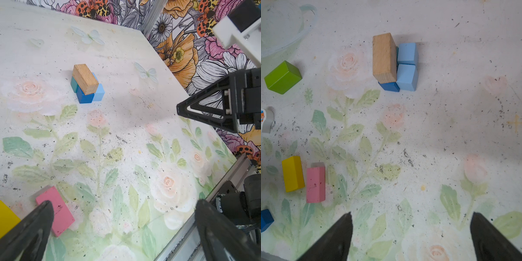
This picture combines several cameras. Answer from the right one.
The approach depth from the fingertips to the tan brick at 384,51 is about 189 millimetres.
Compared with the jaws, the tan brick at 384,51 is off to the left.
